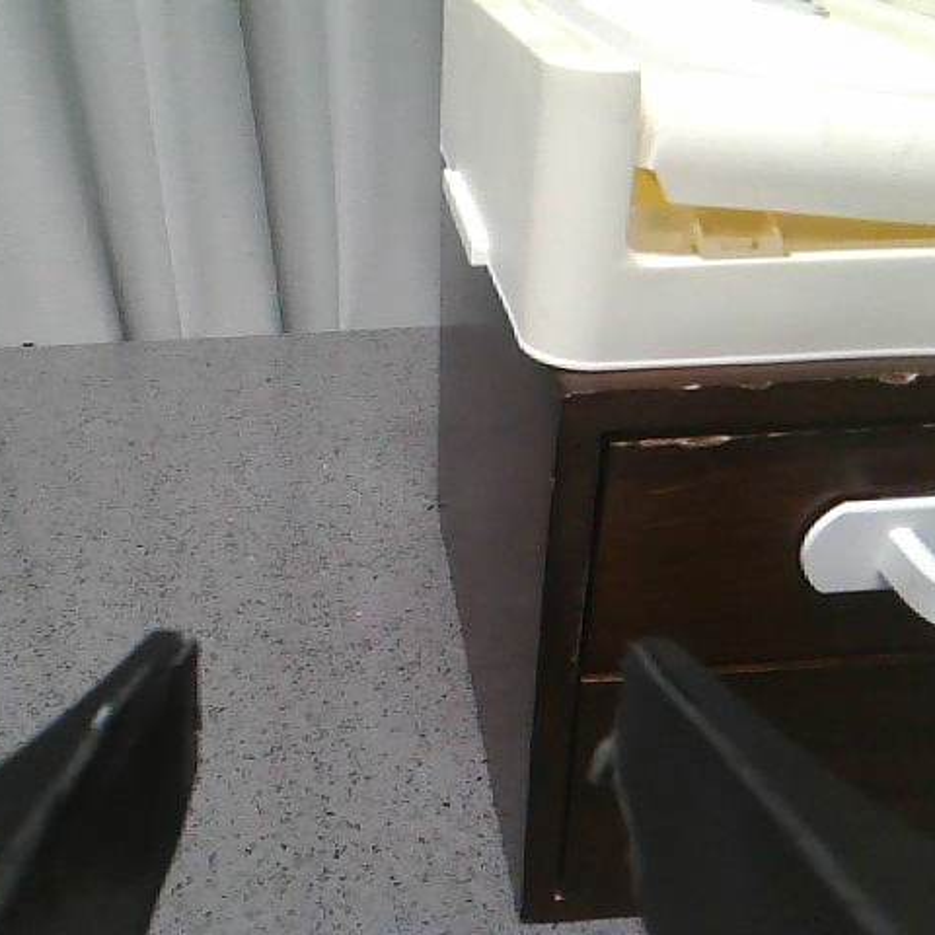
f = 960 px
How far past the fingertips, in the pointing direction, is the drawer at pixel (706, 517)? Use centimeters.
Still 13.3 centimeters.
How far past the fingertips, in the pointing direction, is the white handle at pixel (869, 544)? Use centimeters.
Still 13.3 centimeters.
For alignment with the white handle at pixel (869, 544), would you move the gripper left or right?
For the white handle at pixel (869, 544), it's right.
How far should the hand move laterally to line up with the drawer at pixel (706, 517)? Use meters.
0.081 meters to the right, approximately.
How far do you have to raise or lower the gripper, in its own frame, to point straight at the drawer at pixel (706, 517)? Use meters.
For the arm to point straight at the drawer at pixel (706, 517), its up/down shift in gripper coordinates is 0.040 meters down.
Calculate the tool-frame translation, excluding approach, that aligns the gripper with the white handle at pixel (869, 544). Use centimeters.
It's 12.5 centimeters to the right and 4.8 centimeters down in the gripper's frame.
